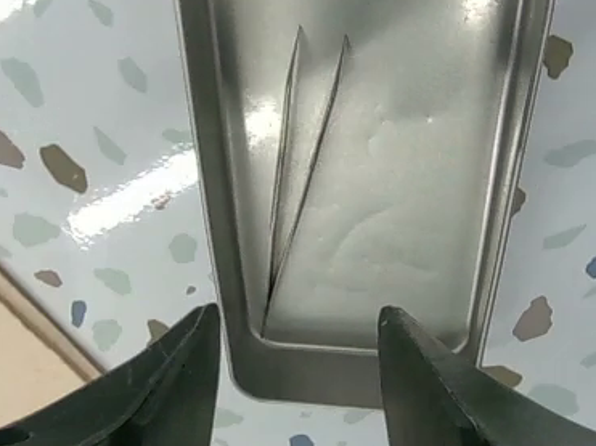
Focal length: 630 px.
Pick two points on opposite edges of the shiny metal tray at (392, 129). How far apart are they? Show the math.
True size ≈ 10.1 cm
Edges: (195, 129), (526, 129)
Size in the image = 526 − 195 = 331 px
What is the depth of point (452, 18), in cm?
17.2
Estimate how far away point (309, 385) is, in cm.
24.3
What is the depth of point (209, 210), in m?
0.212
